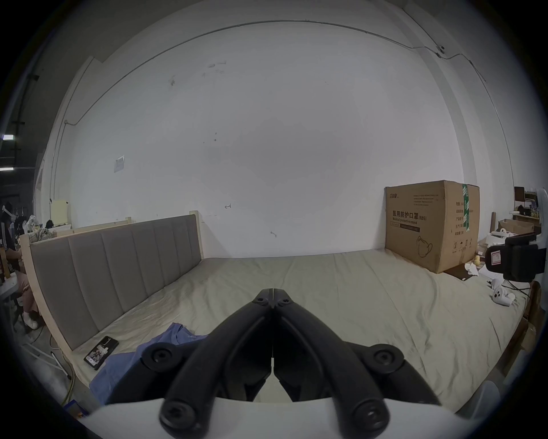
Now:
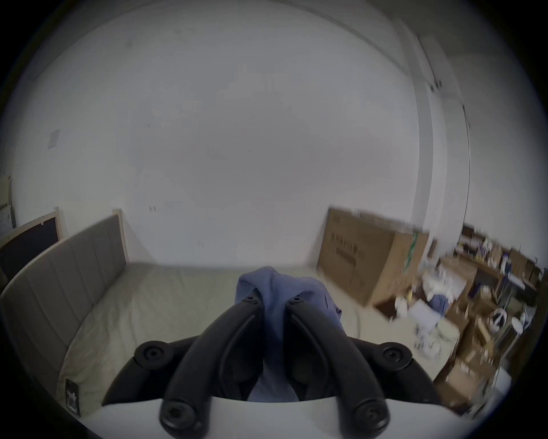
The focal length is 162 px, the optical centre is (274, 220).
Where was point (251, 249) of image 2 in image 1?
[320, 236]
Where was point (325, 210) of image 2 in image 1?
[382, 192]
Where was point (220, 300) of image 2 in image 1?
[294, 274]
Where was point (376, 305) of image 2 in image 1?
[447, 270]
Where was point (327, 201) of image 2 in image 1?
[382, 182]
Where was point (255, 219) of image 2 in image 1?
[321, 206]
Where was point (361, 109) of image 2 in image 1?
[386, 97]
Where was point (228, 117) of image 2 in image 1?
[281, 125]
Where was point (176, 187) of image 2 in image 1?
[248, 186]
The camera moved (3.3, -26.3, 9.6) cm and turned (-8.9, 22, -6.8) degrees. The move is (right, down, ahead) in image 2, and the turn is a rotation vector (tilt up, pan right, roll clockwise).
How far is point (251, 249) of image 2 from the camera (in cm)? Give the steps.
In image 1: (320, 236)
Lens distortion: small
Without the rotation = (320, 236) rotated by (8.9, -22, 6.8) degrees = (256, 212)
Parallax in y = 212 − 249 = -37 px
Pixels from centre = 212 − 220 = -8 px
Depth = (focal length × move down − pixels from centre × move ahead) ÷ parallax = (162 × (-26.3) − (-8) × 9.6) ÷ (-37) = (-4260.6 − (-76.8)) ÷ (-37) = -4183.8 ÷ (-37) = 113.1 cm
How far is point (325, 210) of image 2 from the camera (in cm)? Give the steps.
In image 1: (382, 192)
Lens distortion: too large to triangulate
Depth by eye ≈ 121.5 cm
